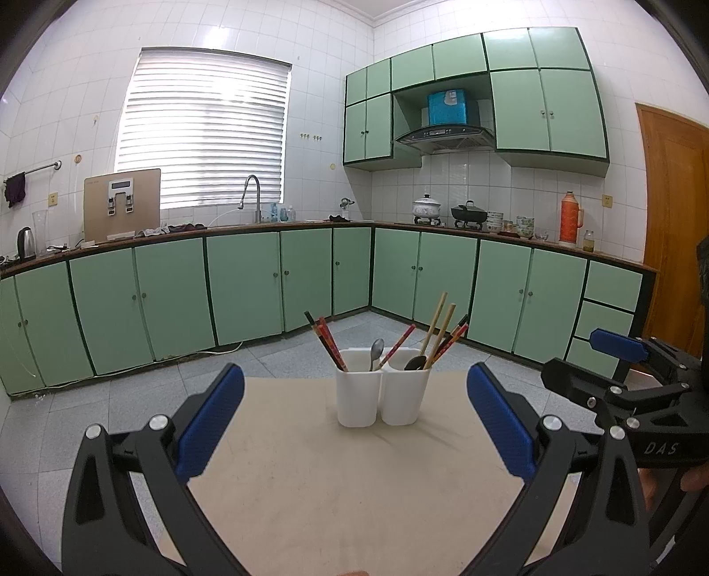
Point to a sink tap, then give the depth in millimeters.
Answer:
(259,198), 1900 millimeters

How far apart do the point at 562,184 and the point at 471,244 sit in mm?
938

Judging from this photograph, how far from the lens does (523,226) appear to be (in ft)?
4.68

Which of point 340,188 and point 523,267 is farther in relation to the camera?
point 340,188

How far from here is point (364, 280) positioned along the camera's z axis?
91.70 inches

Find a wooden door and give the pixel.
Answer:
(673, 212)

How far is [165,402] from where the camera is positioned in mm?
1030

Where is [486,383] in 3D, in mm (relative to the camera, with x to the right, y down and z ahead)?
(53, 38, 99)

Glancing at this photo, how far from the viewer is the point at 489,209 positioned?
78.00 inches

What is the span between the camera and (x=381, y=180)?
9.105ft

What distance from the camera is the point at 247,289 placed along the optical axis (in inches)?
62.54

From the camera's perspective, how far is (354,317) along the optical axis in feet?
7.55

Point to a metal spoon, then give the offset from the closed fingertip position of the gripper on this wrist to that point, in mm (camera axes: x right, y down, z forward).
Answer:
[376,350], offset (34, 62, 304)

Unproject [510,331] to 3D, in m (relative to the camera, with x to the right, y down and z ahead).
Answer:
(0.984, 0.255, 1.528)

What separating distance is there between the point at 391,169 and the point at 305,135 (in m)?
0.96

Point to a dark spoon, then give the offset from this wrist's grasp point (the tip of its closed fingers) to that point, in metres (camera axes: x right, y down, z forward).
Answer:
[414,363], offset (0.095, 0.083, 0.295)

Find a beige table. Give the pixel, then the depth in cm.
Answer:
(336,487), 30.1 cm

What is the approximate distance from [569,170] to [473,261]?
41.83 inches

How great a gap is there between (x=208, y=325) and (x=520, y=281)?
1.91 metres

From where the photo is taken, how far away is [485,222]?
1.85 meters

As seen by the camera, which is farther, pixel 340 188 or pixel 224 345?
pixel 340 188

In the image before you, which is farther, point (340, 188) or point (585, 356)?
point (340, 188)
